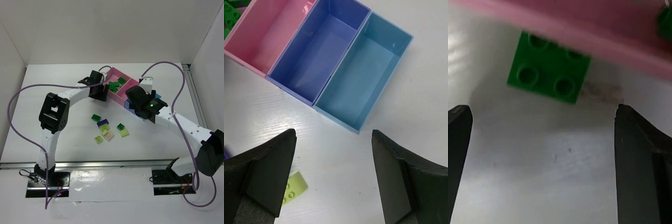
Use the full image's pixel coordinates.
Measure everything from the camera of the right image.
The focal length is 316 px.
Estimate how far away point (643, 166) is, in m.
0.091
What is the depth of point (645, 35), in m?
0.144
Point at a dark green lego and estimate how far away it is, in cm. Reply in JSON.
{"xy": [551, 64], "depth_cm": 13.0}
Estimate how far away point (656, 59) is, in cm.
7.3
